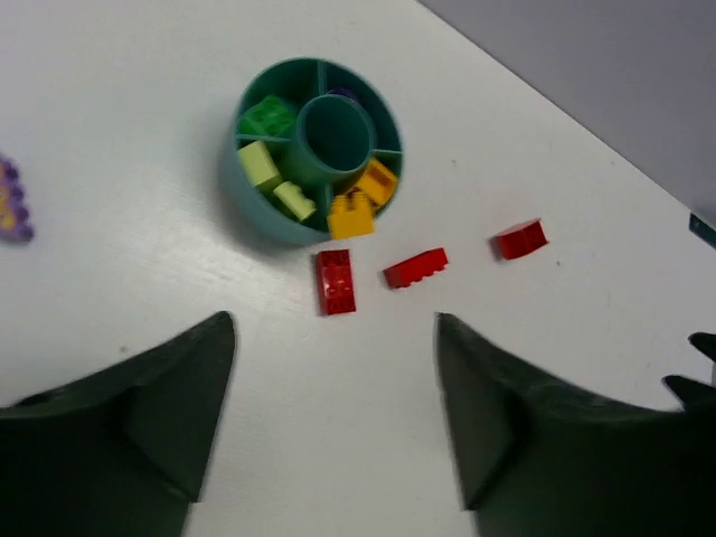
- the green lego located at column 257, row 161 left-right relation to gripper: left
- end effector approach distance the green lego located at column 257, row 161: 0.196 m
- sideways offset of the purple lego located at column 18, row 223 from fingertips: 0.241 m to the left
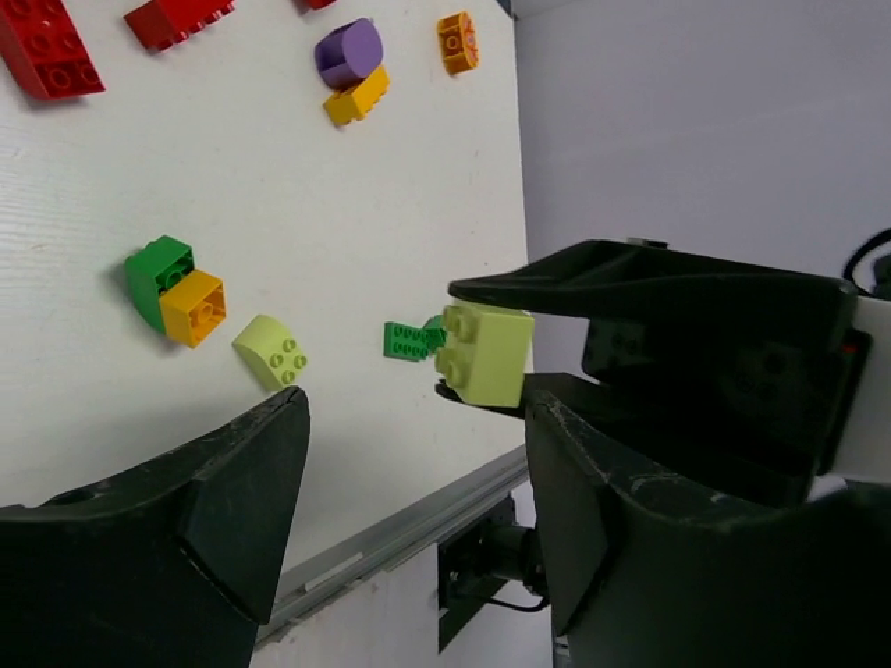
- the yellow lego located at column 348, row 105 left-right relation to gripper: left
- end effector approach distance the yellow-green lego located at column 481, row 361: 0.027 m
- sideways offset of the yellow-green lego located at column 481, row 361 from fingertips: 0.020 m to the right
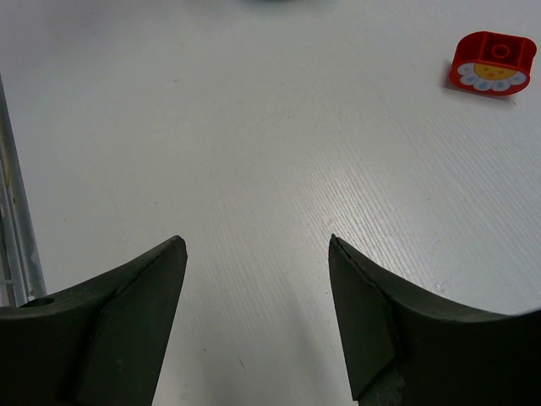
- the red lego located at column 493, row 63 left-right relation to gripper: right
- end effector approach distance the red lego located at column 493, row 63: 0.188 m
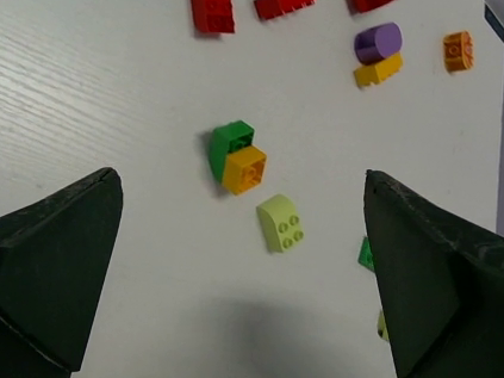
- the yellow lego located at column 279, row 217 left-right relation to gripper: right
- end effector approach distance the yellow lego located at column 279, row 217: 0.134 m
